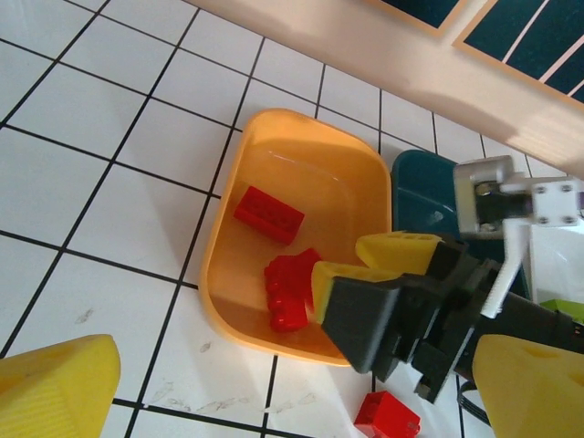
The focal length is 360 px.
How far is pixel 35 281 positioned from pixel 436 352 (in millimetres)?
293

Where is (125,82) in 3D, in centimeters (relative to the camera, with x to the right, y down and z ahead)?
(-18.7, -15.7, 40.5)

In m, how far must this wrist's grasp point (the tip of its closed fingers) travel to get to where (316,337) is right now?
0.255

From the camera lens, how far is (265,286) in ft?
1.110

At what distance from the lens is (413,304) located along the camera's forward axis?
0.181 meters

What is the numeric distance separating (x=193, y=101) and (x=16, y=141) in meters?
0.183

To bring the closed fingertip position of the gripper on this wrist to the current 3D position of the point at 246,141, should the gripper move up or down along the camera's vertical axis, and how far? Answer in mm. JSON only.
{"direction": "up", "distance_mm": 110}

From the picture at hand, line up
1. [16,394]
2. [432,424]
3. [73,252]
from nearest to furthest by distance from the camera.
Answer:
[16,394] → [73,252] → [432,424]

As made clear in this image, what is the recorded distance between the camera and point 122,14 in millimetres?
456

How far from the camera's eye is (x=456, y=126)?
1.994 feet

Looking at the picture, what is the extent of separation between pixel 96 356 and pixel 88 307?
236 millimetres

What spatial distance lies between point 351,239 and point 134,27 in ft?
1.239

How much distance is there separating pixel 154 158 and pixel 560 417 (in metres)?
0.374

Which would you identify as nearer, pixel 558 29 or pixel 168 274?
pixel 168 274

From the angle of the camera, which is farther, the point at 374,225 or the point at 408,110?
the point at 408,110

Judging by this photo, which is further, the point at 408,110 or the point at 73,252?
the point at 408,110

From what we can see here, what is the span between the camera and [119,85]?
0.401m

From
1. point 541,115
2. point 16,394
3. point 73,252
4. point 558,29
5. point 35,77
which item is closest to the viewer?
point 16,394

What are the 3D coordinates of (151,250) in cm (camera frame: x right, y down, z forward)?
(-12.6, 2.7, 32.6)

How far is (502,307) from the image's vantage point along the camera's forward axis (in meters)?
0.191

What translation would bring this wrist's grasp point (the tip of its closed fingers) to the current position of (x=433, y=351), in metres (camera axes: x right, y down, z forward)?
(0.070, 0.031, 0.085)

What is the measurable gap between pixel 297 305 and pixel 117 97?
0.296 m

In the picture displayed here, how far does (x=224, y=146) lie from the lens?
0.412m

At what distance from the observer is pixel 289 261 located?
33.1 centimetres

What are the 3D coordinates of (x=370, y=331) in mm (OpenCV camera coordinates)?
(42, 59, 191)

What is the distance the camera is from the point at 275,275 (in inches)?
12.92

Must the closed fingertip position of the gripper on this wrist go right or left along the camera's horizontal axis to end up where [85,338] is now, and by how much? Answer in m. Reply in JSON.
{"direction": "left", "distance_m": 0.051}
